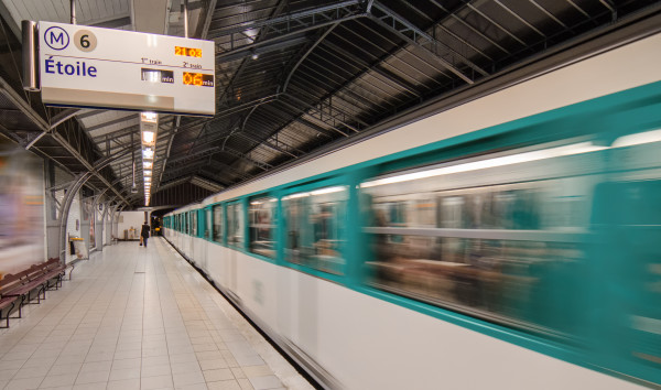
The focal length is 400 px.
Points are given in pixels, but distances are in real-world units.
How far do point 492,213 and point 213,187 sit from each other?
4559 cm

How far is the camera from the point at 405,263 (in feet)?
7.73

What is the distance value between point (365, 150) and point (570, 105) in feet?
4.82

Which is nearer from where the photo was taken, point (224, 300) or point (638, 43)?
point (638, 43)

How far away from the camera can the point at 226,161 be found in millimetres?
34125

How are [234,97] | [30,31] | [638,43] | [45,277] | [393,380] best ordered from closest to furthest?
[638,43] → [393,380] → [30,31] → [45,277] → [234,97]

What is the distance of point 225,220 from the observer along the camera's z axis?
7.51m

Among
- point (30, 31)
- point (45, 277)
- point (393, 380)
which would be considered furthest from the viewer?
point (45, 277)

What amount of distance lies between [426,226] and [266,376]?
275 centimetres

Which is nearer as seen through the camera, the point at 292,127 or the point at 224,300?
the point at 224,300

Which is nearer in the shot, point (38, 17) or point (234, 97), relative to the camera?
point (38, 17)

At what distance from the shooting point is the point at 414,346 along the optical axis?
7.21ft

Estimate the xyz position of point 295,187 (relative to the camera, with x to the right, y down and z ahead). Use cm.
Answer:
(-35, -7, 405)

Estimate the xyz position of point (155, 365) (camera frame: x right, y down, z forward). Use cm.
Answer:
(-195, 190, 448)

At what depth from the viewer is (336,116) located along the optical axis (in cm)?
1919

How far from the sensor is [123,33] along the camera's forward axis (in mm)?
3562

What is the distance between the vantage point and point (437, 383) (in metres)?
2.00

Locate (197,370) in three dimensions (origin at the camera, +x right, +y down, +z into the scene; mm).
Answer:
(-1415, 1873, 4277)

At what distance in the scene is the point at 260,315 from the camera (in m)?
5.34

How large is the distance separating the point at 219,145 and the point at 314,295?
2551cm

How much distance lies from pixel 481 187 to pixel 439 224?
32 centimetres

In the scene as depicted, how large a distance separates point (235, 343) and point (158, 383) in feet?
4.16

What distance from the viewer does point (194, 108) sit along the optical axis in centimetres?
392
